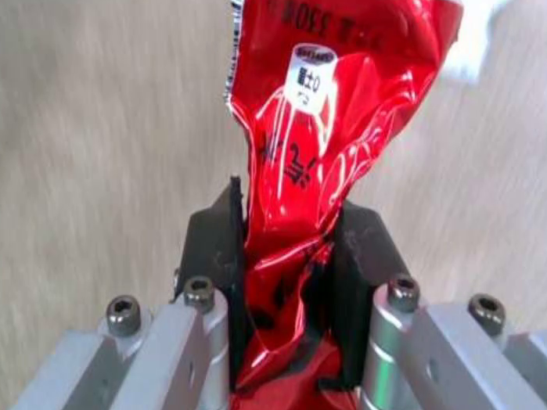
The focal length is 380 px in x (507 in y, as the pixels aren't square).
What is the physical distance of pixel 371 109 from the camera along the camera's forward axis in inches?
3.76

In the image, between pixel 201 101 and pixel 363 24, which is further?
pixel 201 101

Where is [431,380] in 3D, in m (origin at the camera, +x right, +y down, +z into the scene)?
(0.030, 0.026, 0.076)

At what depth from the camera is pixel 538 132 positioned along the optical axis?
0.769ft

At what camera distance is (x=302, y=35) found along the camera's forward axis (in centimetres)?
9.3

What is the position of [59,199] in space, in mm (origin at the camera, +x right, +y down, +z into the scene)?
(-147, -3, 251)

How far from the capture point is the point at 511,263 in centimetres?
21.8

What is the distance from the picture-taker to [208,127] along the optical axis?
0.811ft

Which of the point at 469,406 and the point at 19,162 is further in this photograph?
the point at 19,162

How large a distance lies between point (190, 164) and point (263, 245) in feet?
0.494

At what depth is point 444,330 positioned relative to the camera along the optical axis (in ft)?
0.238

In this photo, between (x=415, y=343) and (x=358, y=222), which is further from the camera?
(x=358, y=222)

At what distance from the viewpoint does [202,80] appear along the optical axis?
0.254 meters

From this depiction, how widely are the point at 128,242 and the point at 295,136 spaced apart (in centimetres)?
18.8

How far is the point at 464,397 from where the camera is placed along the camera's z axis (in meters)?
0.067

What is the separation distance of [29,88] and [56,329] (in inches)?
5.13

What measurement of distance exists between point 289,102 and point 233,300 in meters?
0.039

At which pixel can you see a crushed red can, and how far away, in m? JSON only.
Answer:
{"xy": [330, 85], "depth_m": 0.095}
